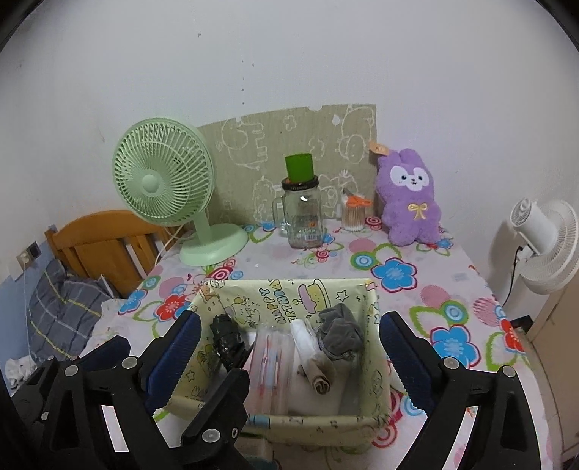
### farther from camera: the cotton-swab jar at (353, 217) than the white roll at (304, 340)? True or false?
True

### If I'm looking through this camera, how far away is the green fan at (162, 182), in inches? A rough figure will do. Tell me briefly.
14 in.

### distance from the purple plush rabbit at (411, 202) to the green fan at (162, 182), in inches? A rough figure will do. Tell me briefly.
Close to 18 in.

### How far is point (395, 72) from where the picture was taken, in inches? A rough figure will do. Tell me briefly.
About 16 in from the camera.

